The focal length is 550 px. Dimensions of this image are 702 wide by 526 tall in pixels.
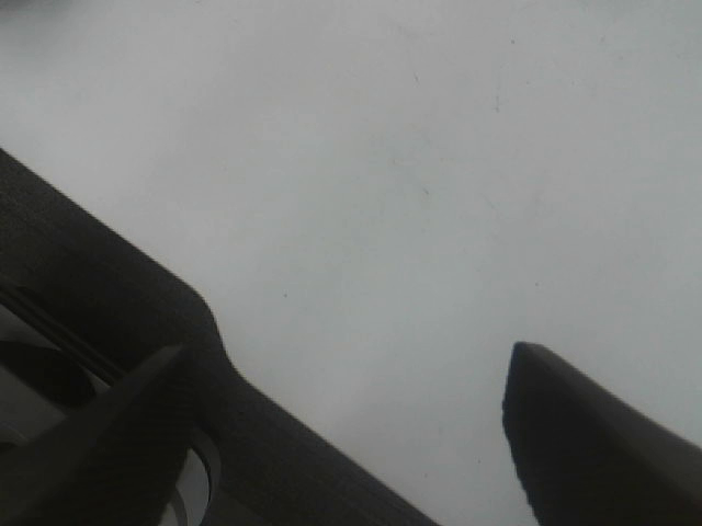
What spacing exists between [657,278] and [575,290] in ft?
0.19

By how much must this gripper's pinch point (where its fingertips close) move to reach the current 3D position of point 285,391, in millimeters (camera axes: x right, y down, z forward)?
(-39, 58, 206)

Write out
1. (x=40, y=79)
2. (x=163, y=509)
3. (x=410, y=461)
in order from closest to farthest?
(x=163, y=509)
(x=410, y=461)
(x=40, y=79)

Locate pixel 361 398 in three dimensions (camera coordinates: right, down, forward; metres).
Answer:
(0.006, 0.093, 0.326)

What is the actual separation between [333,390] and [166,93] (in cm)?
21.6

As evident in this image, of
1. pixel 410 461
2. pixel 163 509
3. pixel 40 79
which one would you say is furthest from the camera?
pixel 40 79

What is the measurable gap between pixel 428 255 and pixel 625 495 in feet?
0.90

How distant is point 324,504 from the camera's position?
1034 millimetres

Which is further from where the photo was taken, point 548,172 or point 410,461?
point 548,172

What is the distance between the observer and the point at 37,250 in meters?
1.02

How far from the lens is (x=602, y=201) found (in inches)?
14.39

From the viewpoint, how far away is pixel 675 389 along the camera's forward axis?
344 millimetres

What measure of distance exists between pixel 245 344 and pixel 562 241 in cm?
21.2

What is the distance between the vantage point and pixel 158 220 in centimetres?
34.2

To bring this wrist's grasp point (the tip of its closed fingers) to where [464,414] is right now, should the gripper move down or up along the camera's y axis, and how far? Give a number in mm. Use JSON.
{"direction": "down", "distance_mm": 72}

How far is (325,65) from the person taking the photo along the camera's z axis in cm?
36.7

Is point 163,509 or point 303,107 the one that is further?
point 303,107

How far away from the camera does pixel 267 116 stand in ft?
1.17

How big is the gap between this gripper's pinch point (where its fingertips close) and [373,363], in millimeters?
215

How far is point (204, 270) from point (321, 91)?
139 mm

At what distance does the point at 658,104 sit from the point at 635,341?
167 millimetres

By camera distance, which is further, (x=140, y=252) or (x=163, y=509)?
(x=140, y=252)

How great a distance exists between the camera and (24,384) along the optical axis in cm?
56.7

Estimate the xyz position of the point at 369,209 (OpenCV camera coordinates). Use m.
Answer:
(0.012, -0.021, 0.350)

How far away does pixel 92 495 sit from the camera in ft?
0.24

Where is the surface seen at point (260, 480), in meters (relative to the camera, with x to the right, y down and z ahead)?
(-0.169, 0.445, 1.029)

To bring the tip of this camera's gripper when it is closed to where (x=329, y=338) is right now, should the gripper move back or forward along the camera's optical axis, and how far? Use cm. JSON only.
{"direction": "forward", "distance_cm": 21.1}
